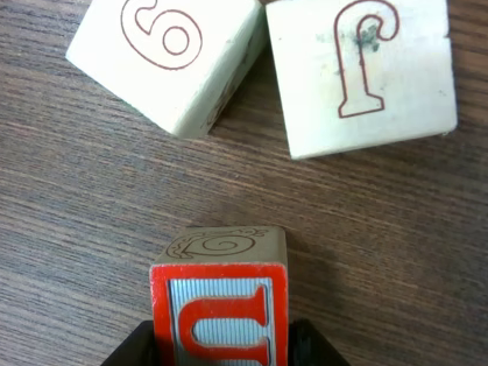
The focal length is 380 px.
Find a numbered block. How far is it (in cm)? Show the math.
Location: (362, 54)
Endpoints: (278, 80), (451, 56)
Apparent size = sqrt((451 - 278)**2 + (80 - 56)**2) = 175 px
True size ~ 3.0 cm
Depth = focal length * true size / apparent size = 380 * 3.0 / 175 = 6.5 cm
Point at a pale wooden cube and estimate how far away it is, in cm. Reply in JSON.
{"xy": [169, 49], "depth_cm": 7.3}
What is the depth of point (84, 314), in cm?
12.5
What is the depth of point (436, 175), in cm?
9.7
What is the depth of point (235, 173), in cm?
10.6
